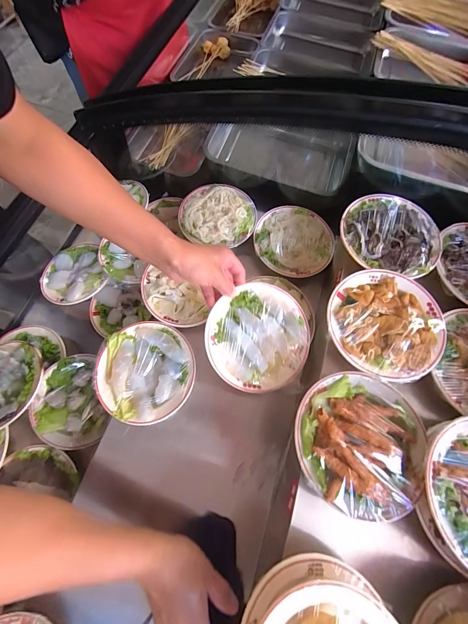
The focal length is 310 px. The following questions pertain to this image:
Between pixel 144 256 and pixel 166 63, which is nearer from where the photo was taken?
pixel 144 256

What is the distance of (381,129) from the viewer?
386 millimetres

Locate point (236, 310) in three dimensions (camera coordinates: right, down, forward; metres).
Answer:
(0.002, -0.006, 0.454)

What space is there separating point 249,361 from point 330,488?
16.9 centimetres

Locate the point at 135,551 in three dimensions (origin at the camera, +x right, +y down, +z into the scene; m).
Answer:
(-0.109, 0.255, 0.364)

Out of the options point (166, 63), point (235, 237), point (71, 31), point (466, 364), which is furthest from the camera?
point (166, 63)

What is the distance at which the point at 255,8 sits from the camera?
1014mm

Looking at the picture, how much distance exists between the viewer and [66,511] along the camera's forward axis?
34.5cm

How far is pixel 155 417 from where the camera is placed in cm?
47.2

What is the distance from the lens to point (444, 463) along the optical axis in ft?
1.189

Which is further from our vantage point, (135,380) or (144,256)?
(135,380)

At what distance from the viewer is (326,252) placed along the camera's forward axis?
0.572 m

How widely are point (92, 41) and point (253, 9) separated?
691mm

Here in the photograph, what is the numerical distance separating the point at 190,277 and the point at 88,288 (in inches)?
12.41

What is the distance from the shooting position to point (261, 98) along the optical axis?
1.316ft

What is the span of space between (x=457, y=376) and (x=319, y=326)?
19.2cm

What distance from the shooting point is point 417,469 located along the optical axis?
38.7 cm

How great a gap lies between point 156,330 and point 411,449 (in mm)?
376

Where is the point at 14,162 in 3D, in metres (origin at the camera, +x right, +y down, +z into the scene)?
(-0.233, -0.159, 0.295)

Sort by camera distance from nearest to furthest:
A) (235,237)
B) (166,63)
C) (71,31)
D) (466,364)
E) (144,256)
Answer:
1. (144,256)
2. (466,364)
3. (235,237)
4. (71,31)
5. (166,63)

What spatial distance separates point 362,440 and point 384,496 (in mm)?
55

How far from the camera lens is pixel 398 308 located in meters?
0.438

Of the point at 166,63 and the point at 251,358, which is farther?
the point at 166,63
